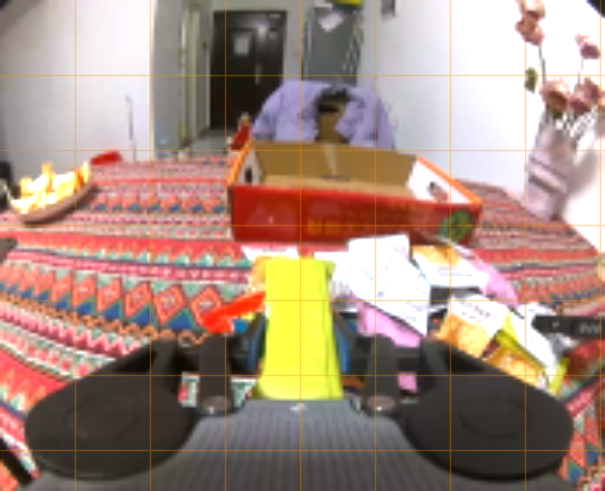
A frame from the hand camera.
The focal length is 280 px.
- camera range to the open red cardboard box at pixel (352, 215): 0.315 m.
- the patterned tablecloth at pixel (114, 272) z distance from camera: 0.258 m.
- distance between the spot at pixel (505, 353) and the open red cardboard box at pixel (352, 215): 0.219 m.
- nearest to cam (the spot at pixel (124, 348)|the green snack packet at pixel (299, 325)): The green snack packet at pixel (299, 325).
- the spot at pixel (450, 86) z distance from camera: 1.059 m.
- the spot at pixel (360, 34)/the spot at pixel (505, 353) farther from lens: The spot at pixel (360, 34).
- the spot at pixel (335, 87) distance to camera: 1.027 m.
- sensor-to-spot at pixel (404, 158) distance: 0.504 m.
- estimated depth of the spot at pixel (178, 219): 0.357 m.
